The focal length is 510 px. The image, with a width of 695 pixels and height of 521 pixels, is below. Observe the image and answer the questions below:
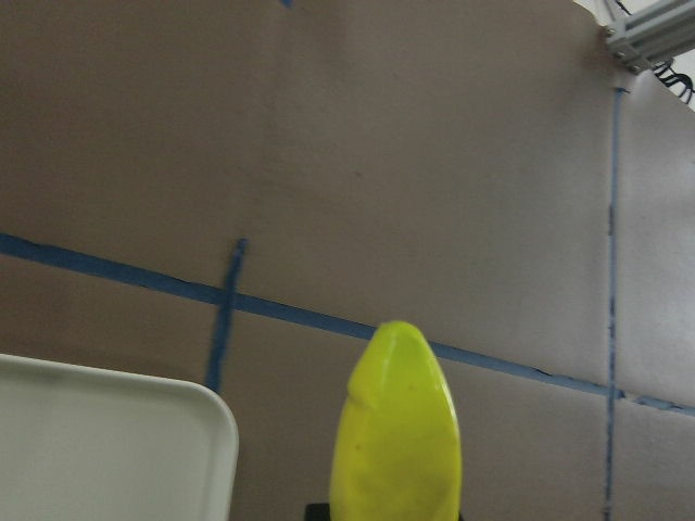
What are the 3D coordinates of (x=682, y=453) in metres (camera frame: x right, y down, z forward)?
(0.380, 0.216, 0.571)

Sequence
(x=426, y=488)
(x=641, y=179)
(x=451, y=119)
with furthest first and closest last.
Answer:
(x=641, y=179)
(x=451, y=119)
(x=426, y=488)

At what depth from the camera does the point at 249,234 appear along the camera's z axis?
1.031 feet

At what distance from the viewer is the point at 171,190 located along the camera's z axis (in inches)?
11.45

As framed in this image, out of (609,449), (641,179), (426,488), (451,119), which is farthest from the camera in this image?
(641,179)

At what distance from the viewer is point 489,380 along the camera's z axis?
0.416 m

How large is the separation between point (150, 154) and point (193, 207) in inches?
1.48

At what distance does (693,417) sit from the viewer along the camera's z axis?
593mm

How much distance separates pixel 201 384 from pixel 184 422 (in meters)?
0.022

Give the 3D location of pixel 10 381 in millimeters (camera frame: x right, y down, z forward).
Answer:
(-161, 56, 239)

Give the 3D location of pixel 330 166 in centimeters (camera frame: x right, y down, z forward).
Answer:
(-1.2, -6.7, 35.2)

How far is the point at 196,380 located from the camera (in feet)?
0.944

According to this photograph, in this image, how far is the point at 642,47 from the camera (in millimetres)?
550

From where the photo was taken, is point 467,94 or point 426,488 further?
point 467,94

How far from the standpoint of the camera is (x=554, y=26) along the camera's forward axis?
519 millimetres

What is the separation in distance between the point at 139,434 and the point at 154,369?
0.112 ft

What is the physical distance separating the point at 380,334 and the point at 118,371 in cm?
17.5

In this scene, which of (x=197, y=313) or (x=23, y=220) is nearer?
(x=23, y=220)

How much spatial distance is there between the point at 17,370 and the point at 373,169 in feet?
0.822

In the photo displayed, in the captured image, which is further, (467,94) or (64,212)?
(467,94)

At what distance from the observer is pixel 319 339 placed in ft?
1.096

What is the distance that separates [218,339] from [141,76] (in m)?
0.158

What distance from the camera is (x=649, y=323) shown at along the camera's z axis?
56.1cm
